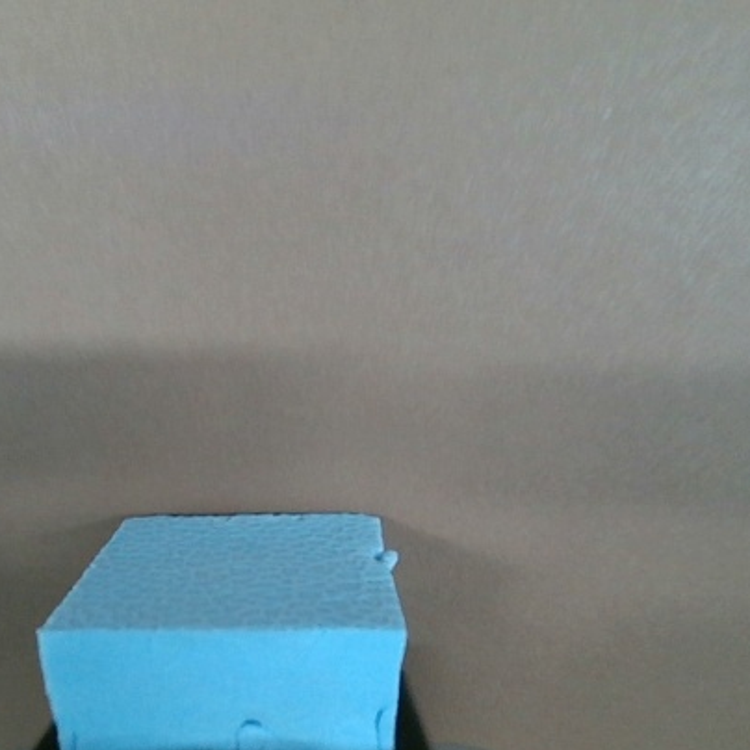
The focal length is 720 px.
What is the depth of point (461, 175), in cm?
14.7
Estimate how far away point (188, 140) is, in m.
0.150
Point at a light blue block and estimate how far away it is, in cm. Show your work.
Position in the image: (223, 650)
Endpoints: (51, 702), (396, 702)
Size in the image = 396 - 51 = 345 px
Actual size ≈ 5.6 cm
Distance = focal length × actual size / size in the image = 720 × 5.6 / 345 = 11.7 cm
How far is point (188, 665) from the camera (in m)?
0.114
